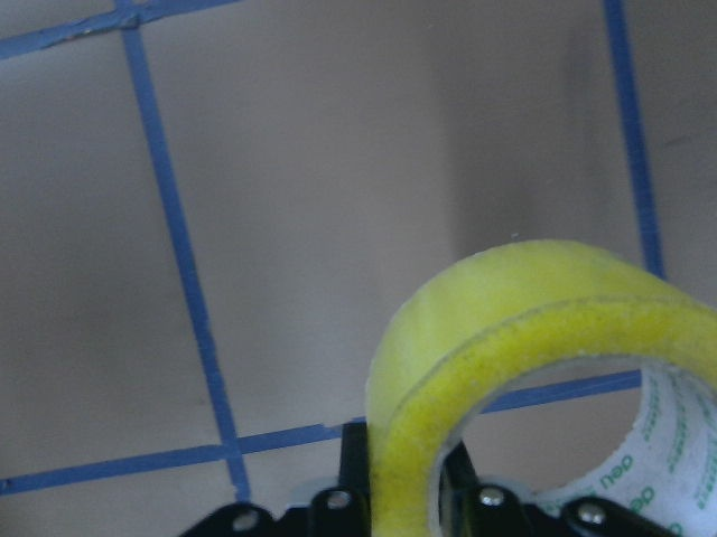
<question>whats closer to the camera the point at <324, 314> or the point at <396, 473></question>
<answer>the point at <396, 473></answer>
<question>Is the point at <633, 463> nearer to the camera than the point at <298, 416>, or the other way round?</question>
<answer>the point at <633, 463></answer>
<question>Compare the depth of the point at <19, 186> and the point at <639, 347>; which is closer to the camera?</question>
<answer>the point at <639, 347></answer>
<question>Tell me how far into the scene the point at <62, 307> sits, measured from the camera. In cm, please.</question>
<answer>28.7 cm</answer>
<question>What is the direct line distance between the point at <324, 314> and the point at <639, 347>? In cm, please.</question>
<answer>18.3 cm</answer>
<question>Estimate the true distance between the point at <62, 307> and the point at <298, 416>. In cm, please.</question>
<answer>14.5 cm</answer>
